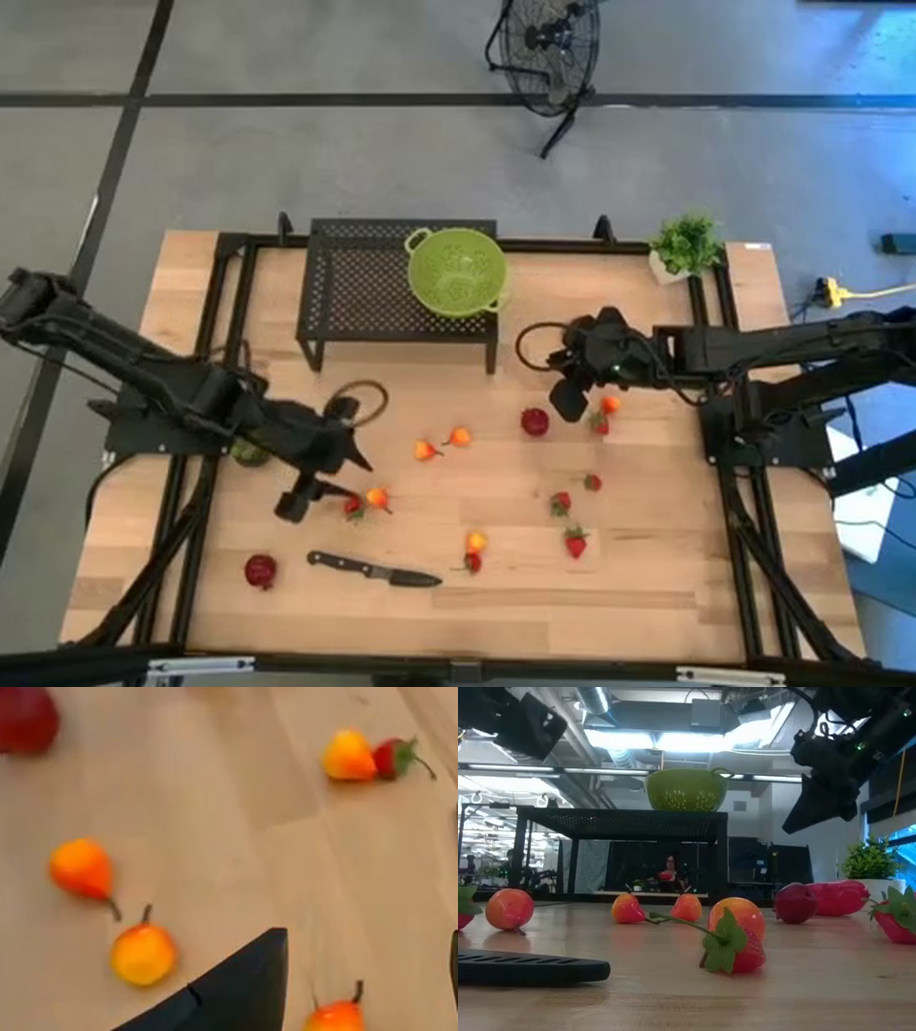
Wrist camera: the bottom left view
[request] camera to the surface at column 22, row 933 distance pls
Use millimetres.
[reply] 292 mm
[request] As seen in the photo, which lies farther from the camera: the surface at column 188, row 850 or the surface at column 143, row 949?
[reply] the surface at column 188, row 850
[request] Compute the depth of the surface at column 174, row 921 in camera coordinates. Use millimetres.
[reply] 281 mm
